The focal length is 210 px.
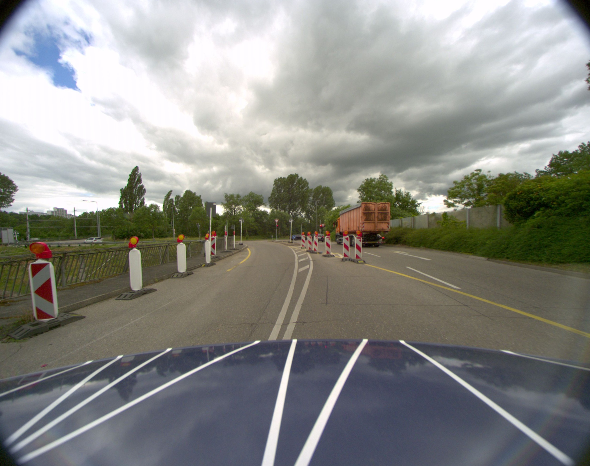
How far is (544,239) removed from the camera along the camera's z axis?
742cm

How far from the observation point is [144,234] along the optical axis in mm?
64167

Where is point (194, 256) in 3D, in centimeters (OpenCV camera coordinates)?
(-642, 147, 1330)

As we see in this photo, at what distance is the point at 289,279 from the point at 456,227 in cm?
1250

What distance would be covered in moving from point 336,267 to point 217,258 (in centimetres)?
688

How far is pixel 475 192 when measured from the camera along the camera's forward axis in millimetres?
13247

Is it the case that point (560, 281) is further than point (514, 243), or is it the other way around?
point (514, 243)

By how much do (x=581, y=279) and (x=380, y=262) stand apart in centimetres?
625

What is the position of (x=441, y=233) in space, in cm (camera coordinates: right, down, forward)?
(972, 6, 1394)

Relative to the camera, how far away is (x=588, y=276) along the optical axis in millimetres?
6027

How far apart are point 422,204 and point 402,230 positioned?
33081 mm

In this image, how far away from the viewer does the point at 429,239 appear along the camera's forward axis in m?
14.2

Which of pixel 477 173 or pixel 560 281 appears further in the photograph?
pixel 477 173

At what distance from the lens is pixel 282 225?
73752 millimetres

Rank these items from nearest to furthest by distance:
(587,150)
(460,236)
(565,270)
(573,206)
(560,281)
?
(560,281)
(565,270)
(573,206)
(460,236)
(587,150)

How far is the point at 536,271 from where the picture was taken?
23.4 ft

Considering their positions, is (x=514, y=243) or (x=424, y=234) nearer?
(x=514, y=243)

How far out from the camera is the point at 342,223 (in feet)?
74.5

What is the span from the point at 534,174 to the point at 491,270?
34.2 m

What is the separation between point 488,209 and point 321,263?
9.75 m

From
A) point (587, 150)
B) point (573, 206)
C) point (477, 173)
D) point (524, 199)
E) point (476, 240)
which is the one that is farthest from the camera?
point (587, 150)

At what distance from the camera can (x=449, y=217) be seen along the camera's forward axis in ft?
47.2

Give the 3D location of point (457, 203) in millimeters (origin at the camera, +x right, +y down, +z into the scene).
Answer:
(11029, -1989, 14213)
